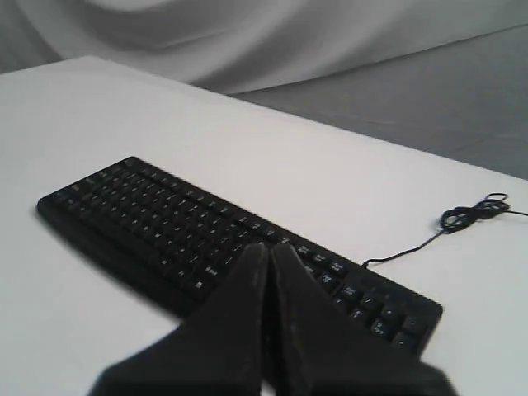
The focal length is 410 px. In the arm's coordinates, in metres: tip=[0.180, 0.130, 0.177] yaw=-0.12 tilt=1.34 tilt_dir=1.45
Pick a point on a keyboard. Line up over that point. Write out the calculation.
Keyboard: pixel (169, 238)
Where the gripper would land: below the picture
Gap right in the picture ~ -0.094 m
Gap up in the picture ~ 0.242 m
Picture right, in the arm's axes = (cos(yaw), sin(yaw)) = (cos(-0.12), sin(-0.12)) = (0.993, -0.120)
Picture up, in the arm's axes = (-sin(yaw), cos(yaw)) = (0.120, 0.993)
Move = gap right * picture right + gap up * picture up = -0.094 * (0.993, -0.120) + 0.242 * (0.120, 0.993) = (-0.064, 0.252) m
Target = tip + move = (0.180, 0.130) + (-0.064, 0.252) = (0.116, 0.382) m
Length of the move = sqrt((-0.064)**2 + 0.252**2) = 0.260 m
Lined up already (within 0.02 m)? 0.260 >= 0.02, so no
